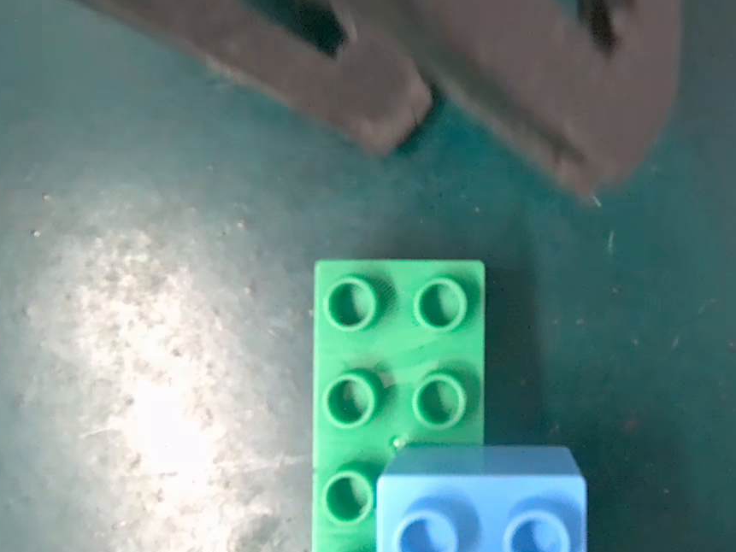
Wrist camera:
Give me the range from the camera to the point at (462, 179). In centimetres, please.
~12.7 cm.
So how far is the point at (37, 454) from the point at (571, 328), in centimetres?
~12.2 cm.
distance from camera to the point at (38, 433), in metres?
~0.139 m.
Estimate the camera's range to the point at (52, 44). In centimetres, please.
~14.3 cm.
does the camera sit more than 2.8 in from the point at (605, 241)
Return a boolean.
True
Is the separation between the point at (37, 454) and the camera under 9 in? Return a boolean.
True
